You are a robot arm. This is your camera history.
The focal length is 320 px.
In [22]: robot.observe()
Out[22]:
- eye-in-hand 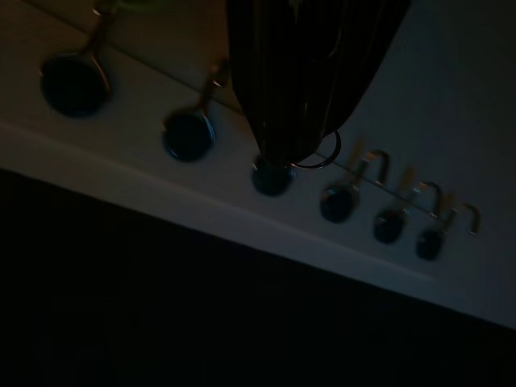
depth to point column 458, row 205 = 8.2 inches
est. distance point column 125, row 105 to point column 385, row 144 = 5.1 inches
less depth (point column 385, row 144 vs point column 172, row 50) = Point column 172, row 50
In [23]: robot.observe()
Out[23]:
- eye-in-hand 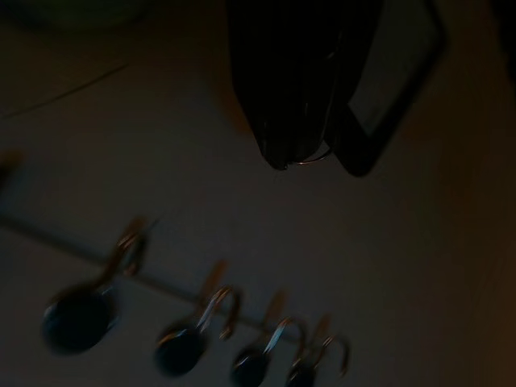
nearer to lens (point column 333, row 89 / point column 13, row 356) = Point column 333, row 89
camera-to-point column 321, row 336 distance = 7.0 inches
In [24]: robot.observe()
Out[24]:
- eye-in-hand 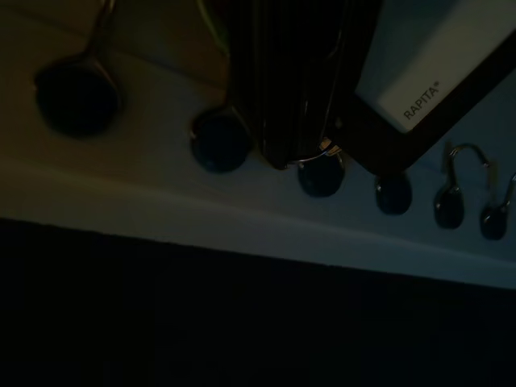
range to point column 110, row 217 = 3.8 inches
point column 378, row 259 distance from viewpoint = 5.7 inches
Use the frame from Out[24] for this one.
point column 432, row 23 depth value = 3.4 inches
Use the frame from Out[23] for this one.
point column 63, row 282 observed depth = 3.9 inches
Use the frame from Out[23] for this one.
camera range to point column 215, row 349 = 5.3 inches
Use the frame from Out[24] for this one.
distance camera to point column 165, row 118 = 4.0 inches
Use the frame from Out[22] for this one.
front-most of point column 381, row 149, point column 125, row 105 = Point column 125, row 105
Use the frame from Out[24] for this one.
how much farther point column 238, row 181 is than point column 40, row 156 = 1.0 inches
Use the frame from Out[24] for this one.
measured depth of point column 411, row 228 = 6.0 inches
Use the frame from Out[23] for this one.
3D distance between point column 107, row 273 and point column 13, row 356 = 1.3 inches
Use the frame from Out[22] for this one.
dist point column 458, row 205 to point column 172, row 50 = 7.7 inches
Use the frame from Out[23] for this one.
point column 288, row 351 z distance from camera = 6.4 inches
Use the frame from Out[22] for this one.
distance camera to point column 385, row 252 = 7.6 inches
